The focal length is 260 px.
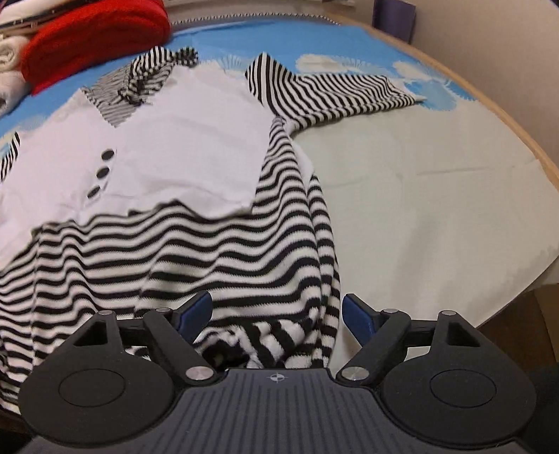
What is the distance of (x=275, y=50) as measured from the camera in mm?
600

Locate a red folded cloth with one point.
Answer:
(94,37)

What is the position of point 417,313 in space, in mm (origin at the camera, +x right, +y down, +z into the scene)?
(118, 73, 196)

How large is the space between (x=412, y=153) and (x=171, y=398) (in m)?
0.391

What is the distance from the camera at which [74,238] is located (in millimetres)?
219

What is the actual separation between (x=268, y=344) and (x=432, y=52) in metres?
1.401

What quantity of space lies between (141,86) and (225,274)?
0.470m

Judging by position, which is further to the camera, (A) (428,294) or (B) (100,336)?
(A) (428,294)

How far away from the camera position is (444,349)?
59mm

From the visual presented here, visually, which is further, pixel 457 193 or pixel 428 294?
pixel 457 193

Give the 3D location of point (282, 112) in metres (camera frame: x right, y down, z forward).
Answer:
(0.004, -0.171, 0.368)

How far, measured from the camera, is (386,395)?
0.047 metres

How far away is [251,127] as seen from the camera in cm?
34.3

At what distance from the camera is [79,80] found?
0.552 m

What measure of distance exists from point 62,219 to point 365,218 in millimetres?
342

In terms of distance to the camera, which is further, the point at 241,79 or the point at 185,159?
the point at 241,79

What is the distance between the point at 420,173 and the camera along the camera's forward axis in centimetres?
31.1

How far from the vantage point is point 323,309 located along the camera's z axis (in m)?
0.188
